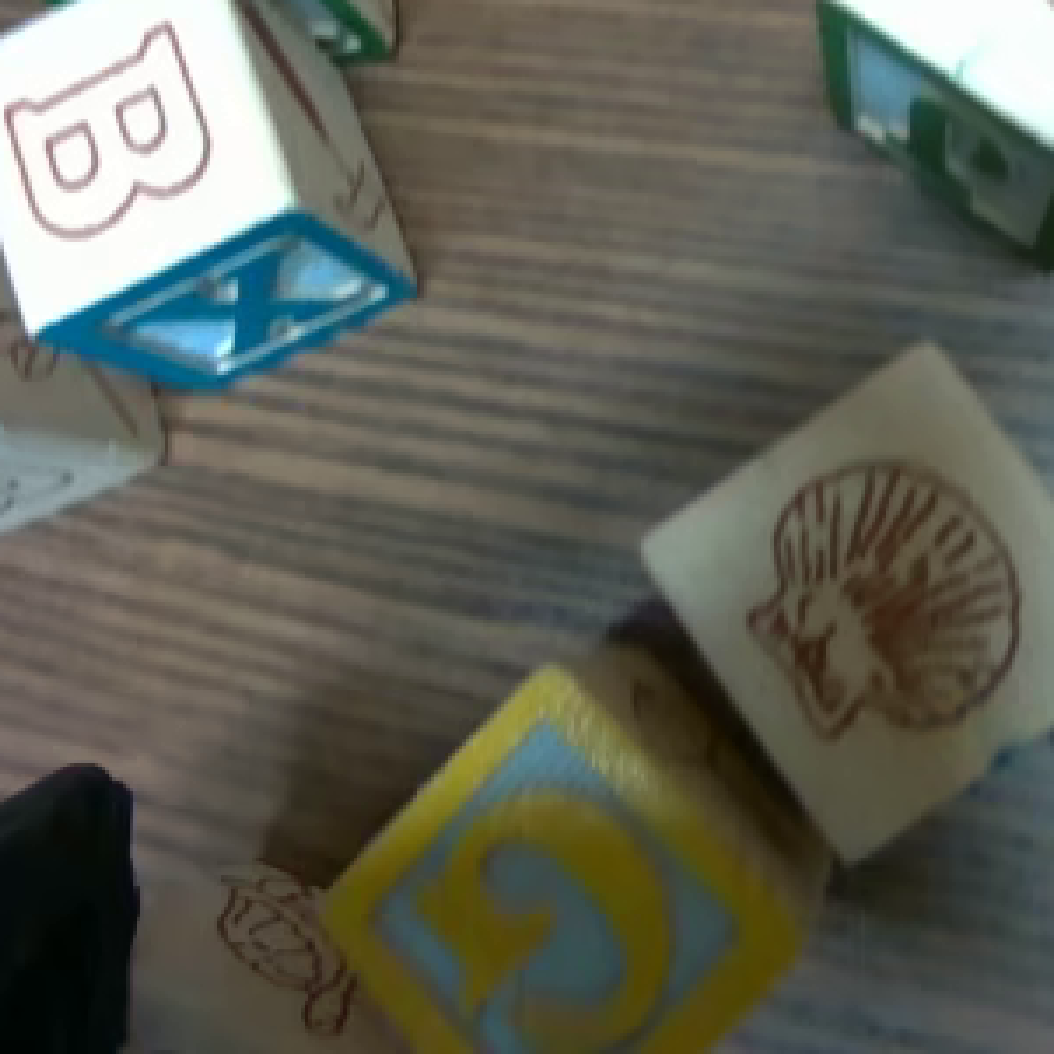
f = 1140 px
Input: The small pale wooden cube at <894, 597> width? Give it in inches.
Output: 1.1 inches
